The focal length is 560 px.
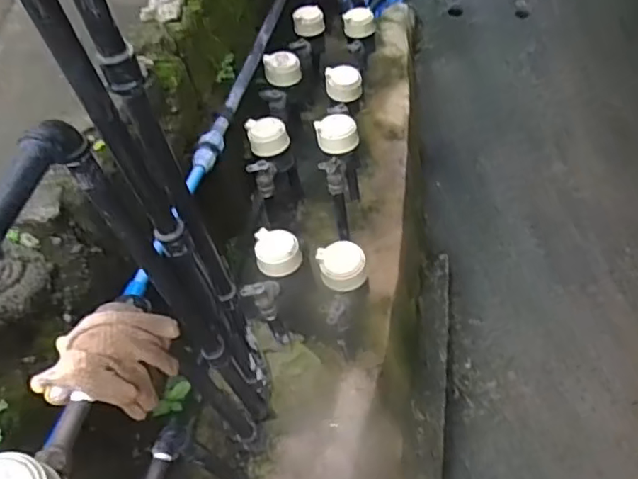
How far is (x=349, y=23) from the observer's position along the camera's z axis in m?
1.615

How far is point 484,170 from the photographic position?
6.434 ft

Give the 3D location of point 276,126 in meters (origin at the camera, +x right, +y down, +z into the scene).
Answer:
(-0.093, -0.251, 1.256)

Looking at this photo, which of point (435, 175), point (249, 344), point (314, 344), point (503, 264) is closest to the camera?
point (249, 344)

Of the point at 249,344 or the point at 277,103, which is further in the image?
the point at 277,103

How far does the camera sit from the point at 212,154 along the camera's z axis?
44.05 inches

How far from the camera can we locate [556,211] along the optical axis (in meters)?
1.823

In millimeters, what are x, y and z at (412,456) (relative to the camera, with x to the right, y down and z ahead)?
(201, 466, 1194)

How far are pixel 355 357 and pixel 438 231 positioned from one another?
2.397 feet

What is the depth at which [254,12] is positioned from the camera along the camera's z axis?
1.455 metres

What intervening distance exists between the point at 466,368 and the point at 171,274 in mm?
1006

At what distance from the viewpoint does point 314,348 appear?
1190mm

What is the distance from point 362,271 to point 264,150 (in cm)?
40.8

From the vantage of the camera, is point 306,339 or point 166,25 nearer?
point 166,25

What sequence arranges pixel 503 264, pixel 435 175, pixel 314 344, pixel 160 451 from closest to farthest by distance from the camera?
1. pixel 160 451
2. pixel 314 344
3. pixel 503 264
4. pixel 435 175

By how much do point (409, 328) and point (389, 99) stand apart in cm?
77.2

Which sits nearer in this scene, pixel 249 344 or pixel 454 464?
pixel 249 344

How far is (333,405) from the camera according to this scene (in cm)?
112.5

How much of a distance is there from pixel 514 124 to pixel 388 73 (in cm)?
57.9

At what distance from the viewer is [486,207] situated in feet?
6.040

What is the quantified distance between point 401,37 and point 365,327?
1.234 meters

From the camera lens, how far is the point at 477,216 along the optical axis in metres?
1.740

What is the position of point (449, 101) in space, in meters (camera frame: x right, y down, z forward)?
(0.518, -0.547, 2.195)
